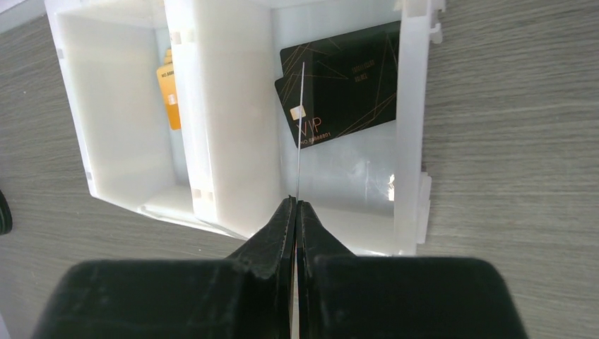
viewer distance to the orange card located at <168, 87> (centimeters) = 26.1
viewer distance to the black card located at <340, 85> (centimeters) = 20.3
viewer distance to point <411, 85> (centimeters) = 11.8
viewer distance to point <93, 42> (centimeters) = 21.9
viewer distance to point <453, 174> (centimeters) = 19.5
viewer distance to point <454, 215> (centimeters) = 20.1
